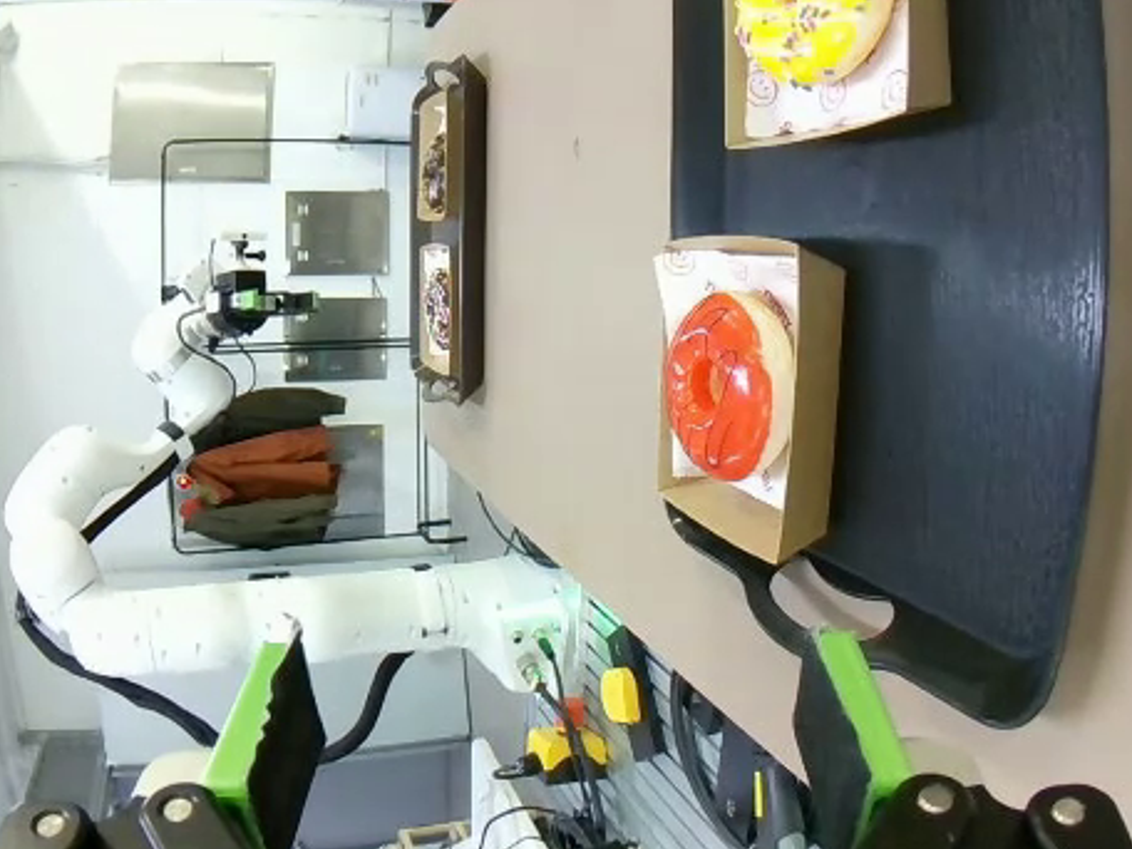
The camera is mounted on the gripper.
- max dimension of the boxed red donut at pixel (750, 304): 15.1 centimeters.
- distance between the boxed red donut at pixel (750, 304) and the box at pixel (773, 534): 10.9 centimeters.
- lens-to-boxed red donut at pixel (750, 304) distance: 41.6 centimeters.
